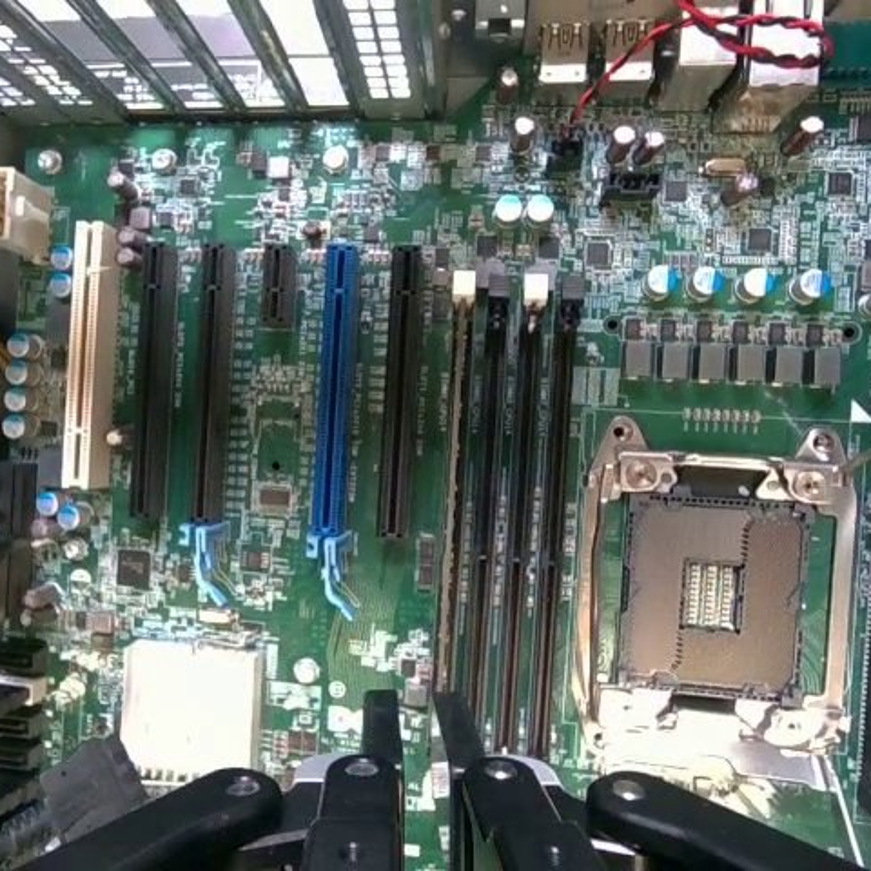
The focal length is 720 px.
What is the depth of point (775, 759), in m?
0.201
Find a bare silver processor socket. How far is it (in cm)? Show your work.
Location: (715, 601)
Edge pixels: (706, 757), (722, 454)
Size in pixels = sqrt((722 - 706)^2 + (757 - 454)^2) = 303 px
Actual size ≈ 8.8 cm
Distance = focal length * actual size / size in pixels = 720 * 8.8 / 303 = 20.9 cm
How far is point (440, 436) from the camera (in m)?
0.225
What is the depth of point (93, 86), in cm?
22.0
